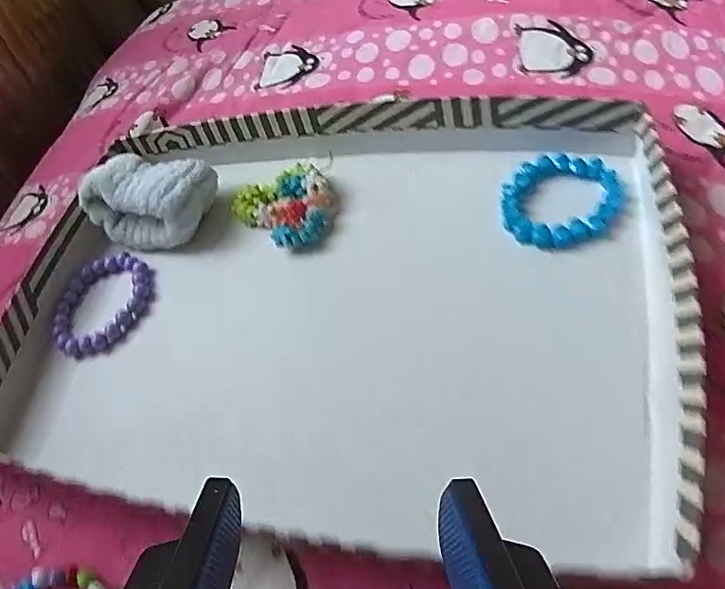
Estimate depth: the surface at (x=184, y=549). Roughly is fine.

Close to 3 inches.

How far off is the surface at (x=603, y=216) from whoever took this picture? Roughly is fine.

Approximately 10 inches.

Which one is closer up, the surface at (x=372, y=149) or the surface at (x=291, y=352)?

The surface at (x=291, y=352) is closer to the camera.

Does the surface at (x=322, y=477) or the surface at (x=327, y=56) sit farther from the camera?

My answer is the surface at (x=327, y=56).

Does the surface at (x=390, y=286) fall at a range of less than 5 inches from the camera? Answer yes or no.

No

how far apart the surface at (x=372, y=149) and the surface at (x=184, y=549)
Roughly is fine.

Straight line: 11 inches.

